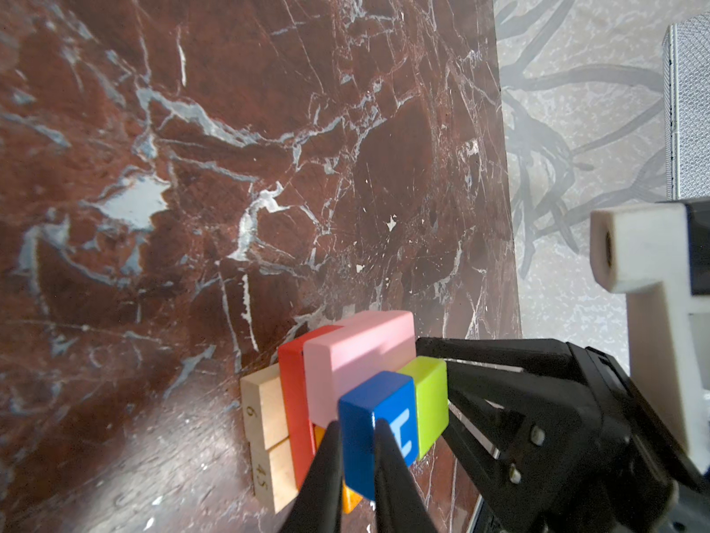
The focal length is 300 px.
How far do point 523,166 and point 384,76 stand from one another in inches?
18.38

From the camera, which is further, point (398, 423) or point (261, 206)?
point (261, 206)

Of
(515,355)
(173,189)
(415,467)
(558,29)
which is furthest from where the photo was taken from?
(558,29)

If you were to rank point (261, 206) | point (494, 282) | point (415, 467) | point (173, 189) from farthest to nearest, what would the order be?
point (494, 282) → point (415, 467) → point (261, 206) → point (173, 189)

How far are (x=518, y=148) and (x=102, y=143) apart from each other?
2.114 feet

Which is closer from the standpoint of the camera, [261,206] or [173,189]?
[173,189]

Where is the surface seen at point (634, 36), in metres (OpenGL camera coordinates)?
(0.431, 0.332, -0.453)

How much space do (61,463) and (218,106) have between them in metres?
0.122

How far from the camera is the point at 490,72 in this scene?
45.5 cm

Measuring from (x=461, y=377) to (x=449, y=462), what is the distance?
19.9 centimetres

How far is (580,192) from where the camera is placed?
52.9 centimetres

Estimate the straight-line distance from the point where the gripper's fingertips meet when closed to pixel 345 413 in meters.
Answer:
0.010

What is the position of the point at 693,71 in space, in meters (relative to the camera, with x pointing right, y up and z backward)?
(0.457, 0.245, -0.395)

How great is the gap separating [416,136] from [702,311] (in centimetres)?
21.0

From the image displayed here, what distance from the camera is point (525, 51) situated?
0.536 metres

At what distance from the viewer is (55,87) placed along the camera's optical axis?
0.086m

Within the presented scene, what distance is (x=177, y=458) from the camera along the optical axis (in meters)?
0.107

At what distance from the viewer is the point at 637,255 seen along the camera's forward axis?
0.106 m

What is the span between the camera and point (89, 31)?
0.302ft

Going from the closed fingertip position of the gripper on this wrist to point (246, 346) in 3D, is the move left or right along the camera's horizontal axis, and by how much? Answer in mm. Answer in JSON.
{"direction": "left", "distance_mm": 47}

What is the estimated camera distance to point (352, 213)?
0.187 meters

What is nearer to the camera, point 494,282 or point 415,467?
point 415,467

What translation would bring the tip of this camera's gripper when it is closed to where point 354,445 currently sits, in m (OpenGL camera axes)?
(-0.001, -0.006, -0.007)

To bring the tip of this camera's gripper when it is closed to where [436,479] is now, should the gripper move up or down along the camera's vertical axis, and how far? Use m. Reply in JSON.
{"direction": "down", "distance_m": 0.124}

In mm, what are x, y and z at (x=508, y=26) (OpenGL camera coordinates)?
(283, 412, -543)

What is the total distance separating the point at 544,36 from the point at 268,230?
64.1 centimetres

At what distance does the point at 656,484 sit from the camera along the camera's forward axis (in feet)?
0.308
